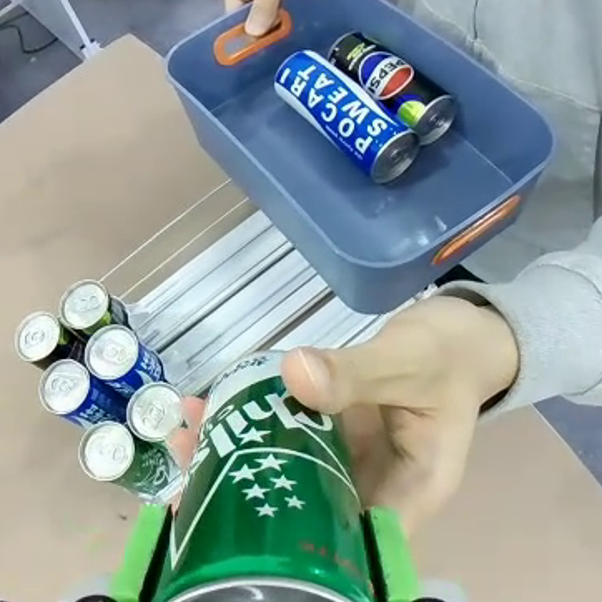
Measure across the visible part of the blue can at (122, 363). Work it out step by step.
Real size ≈ 4.4 cm
Edge pixels: (106, 381), (140, 344)
Size in the image = √((140 - 106)² + (381 - 344)²) = 50 px
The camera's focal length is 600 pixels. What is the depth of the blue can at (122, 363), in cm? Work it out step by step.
Distance from the camera = focal length · real size / size in the image = 600 · 4.4 / 50 = 52.8 cm
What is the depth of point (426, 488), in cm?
23.8
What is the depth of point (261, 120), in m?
0.503
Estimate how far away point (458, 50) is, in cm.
40.2
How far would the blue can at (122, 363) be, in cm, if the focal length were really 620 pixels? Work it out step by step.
Distance from the camera = focal length · real size / size in the image = 620 · 4.4 / 50 = 54.6 cm
